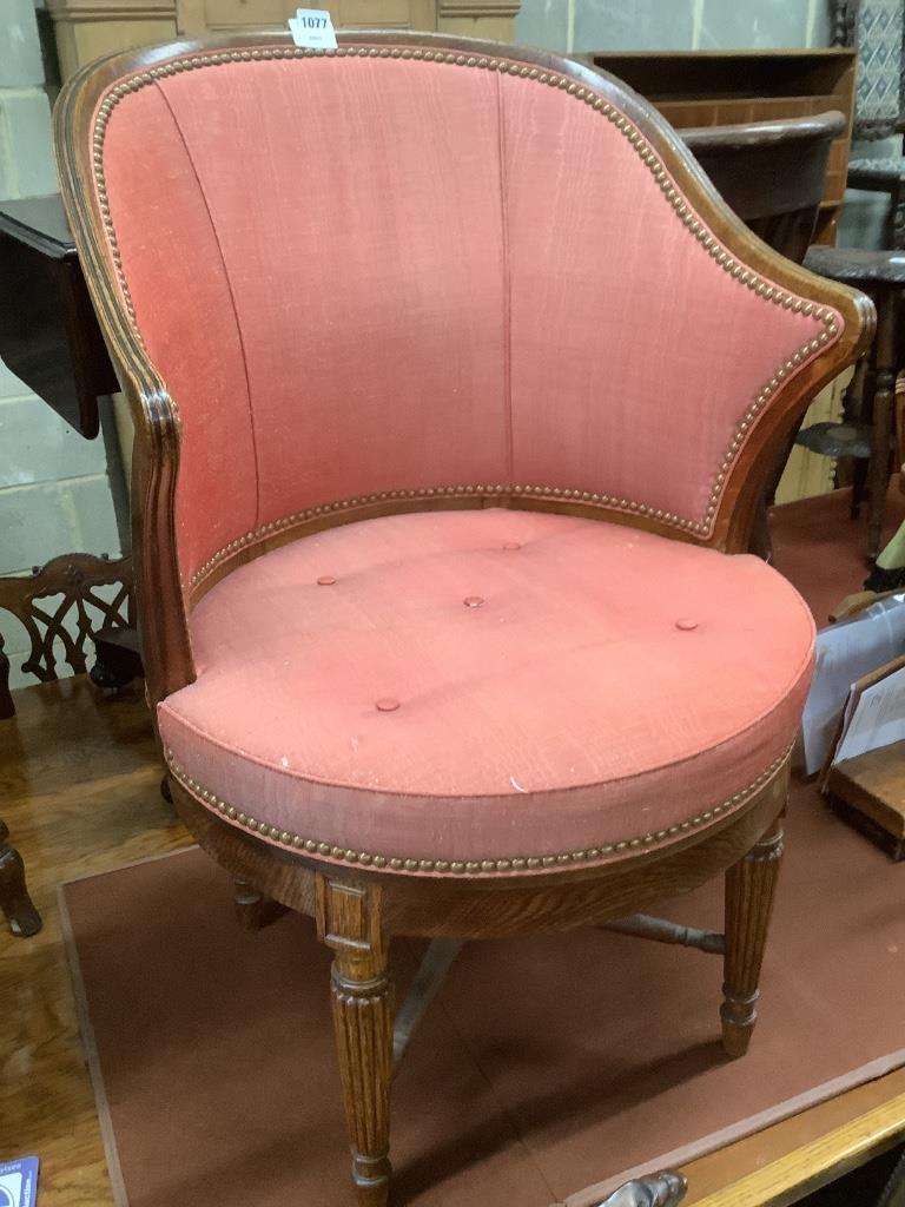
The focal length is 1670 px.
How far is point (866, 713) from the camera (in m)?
1.633
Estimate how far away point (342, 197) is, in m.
1.355
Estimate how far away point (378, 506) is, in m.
1.450
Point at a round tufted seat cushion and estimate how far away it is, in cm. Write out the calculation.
Location: (488, 692)
Endpoints: (159, 706), (806, 672)
Apparent span = √((806 − 159)² + (706 − 672)²) = 648 px
Physical span ≈ 45.0 cm
Depth = focal length × physical span / apparent span = 1670 × 45.0 / 648 = 116.0 cm
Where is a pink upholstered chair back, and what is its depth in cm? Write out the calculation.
Location: (425, 288)
Endpoints: (100, 209), (800, 371)
Apparent span = √((800 − 100)² + (371 − 209)²) = 719 px
Physical span ≈ 58.6 cm
Depth = focal length × physical span / apparent span = 1670 × 58.6 / 719 = 136.1 cm
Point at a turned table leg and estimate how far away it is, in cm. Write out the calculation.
Location: (883, 415)
Endpoints: (872, 558), (890, 290)
Apparent span = √((890 − 872)² + (558 − 290)²) = 269 px
Physical span ≈ 35.7 cm
Depth = focal length × physical span / apparent span = 1670 × 35.7 / 269 = 221.6 cm
